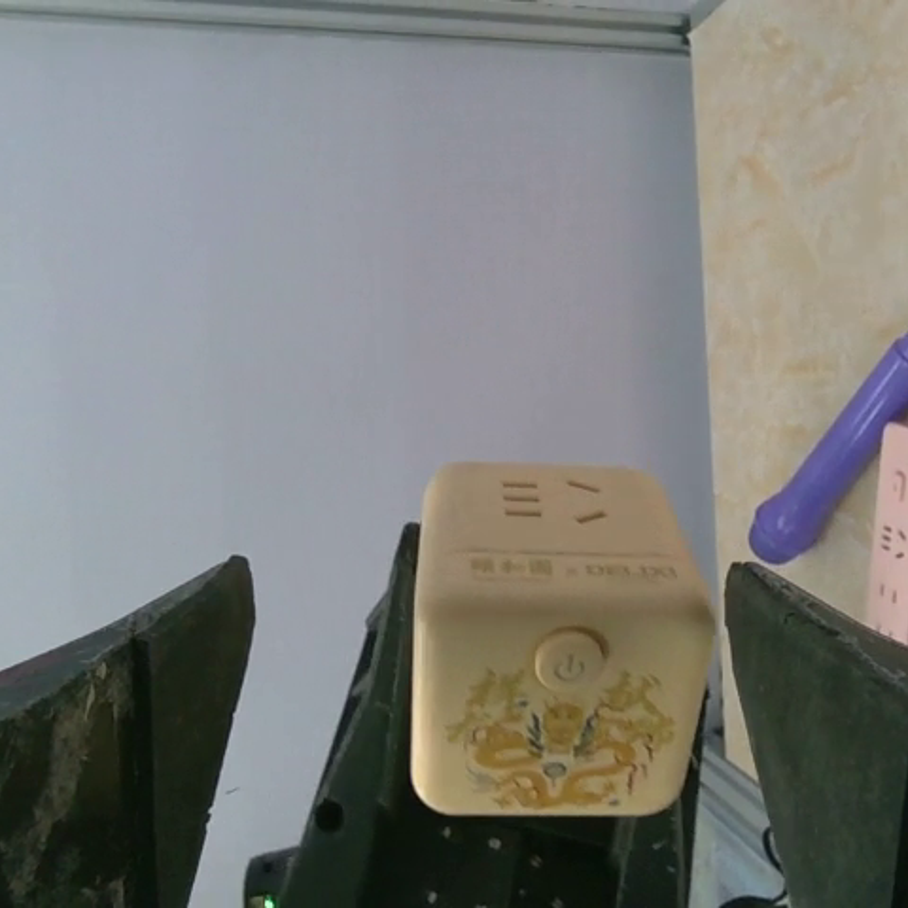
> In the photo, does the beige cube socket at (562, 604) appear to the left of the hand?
Nope.
